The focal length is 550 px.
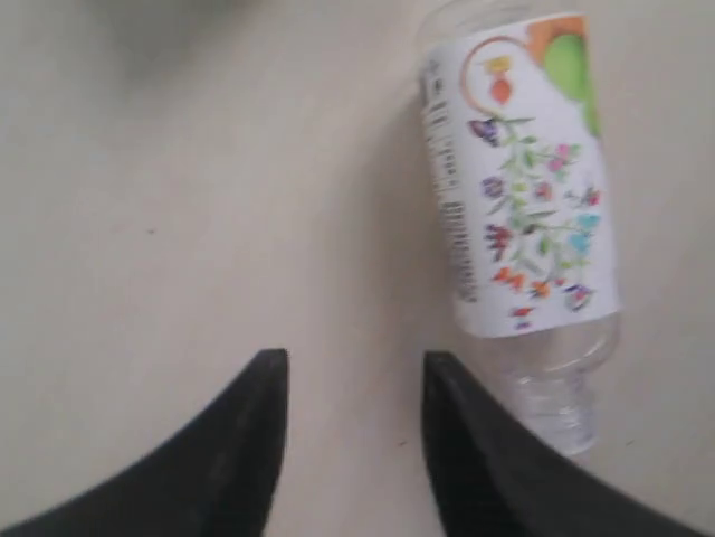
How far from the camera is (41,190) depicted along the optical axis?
0.911 feet

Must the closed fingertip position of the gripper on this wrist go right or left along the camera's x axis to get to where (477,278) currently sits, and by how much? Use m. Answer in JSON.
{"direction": "right", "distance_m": 0.044}

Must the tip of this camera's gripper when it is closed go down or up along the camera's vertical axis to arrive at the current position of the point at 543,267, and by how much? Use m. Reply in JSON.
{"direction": "up", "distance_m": 0.023}

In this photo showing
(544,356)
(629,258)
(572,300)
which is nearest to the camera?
(572,300)

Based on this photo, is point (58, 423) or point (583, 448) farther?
point (58, 423)

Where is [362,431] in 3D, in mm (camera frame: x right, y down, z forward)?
(3, 94, 276)

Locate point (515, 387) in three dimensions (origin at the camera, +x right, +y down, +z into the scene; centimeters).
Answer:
(7.1, 6.4, 24.6)

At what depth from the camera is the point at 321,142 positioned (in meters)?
0.269

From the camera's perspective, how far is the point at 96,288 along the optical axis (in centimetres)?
27.9

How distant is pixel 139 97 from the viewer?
0.894 feet

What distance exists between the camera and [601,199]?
200mm

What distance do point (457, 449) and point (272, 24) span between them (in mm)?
231

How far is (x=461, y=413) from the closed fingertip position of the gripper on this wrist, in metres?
0.034

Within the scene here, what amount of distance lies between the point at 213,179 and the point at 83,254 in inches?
3.01

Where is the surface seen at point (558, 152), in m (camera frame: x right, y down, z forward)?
(0.071, -0.032, 0.194)

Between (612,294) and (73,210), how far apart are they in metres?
0.250

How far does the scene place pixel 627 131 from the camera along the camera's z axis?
0.853ft

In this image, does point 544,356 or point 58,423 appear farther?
point 58,423

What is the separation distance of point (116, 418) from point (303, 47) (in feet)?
0.681

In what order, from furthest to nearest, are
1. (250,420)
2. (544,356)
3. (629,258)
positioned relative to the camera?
(629,258) → (544,356) → (250,420)

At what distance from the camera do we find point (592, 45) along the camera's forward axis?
258 millimetres

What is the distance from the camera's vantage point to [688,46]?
0.839 feet

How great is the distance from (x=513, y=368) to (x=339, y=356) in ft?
0.274

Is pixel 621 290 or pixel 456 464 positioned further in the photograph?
pixel 621 290

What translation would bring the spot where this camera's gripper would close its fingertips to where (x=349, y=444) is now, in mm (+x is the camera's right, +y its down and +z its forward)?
(-5, 69, 157)

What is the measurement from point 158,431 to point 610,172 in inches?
10.08

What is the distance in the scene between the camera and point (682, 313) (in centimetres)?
26.4
